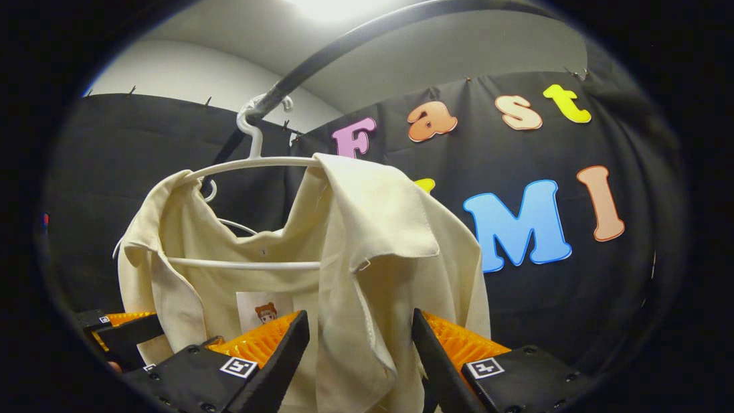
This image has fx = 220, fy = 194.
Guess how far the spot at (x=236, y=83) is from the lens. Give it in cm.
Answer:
161.6 cm, roughly.
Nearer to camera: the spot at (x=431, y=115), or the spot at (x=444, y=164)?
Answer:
Going with the spot at (x=444, y=164).
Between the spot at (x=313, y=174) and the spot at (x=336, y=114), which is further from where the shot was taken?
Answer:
I think the spot at (x=336, y=114).
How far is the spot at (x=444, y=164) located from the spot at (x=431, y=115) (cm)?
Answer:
31.2 cm or so.
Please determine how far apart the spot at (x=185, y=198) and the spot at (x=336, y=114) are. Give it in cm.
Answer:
Roughly 293.5 cm.
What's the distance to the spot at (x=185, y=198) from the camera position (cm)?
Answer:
It's roughly 14.3 cm from the lens.
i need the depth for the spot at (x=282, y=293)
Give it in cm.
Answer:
Roughly 16.4 cm.
